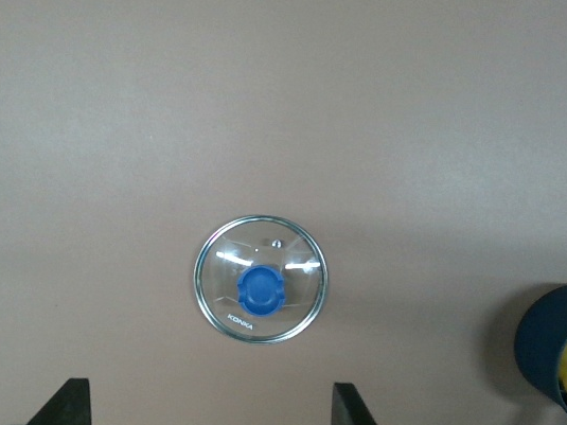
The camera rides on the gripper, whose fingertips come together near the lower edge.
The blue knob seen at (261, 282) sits 327 millimeters from the gripper's fingertips.
